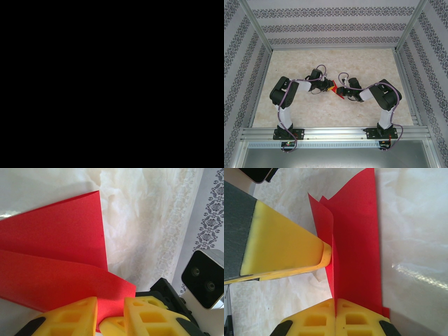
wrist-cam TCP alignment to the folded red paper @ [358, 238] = 1.6 centimeters to the right, 3.8 centimeters up
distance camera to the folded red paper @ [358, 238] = 10.2 centimeters
